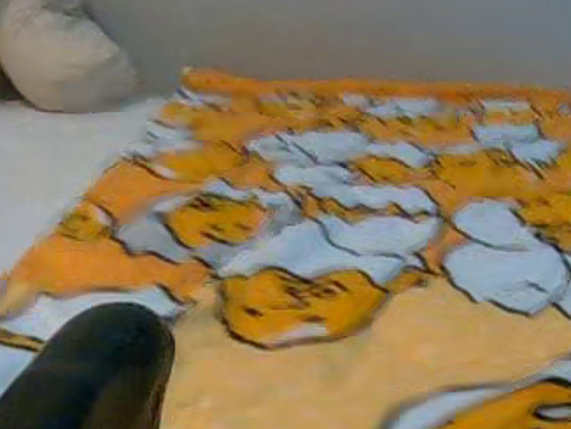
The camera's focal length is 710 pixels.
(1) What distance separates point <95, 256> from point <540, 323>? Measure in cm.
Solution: The actual distance between point <95, 256> and point <540, 323> is close to 35.5 centimeters.
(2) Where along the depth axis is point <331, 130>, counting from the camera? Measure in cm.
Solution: The depth of point <331, 130> is 99.2 centimeters.
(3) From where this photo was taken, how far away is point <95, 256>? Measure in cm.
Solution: In this image, the depth of point <95, 256> is roughly 59.8 centimeters.
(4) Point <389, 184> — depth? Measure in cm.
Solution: Along the camera's viewing axis, point <389, 184> is 78.0 centimeters out.
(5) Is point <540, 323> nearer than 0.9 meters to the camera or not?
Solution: yes
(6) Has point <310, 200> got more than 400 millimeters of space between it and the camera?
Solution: yes
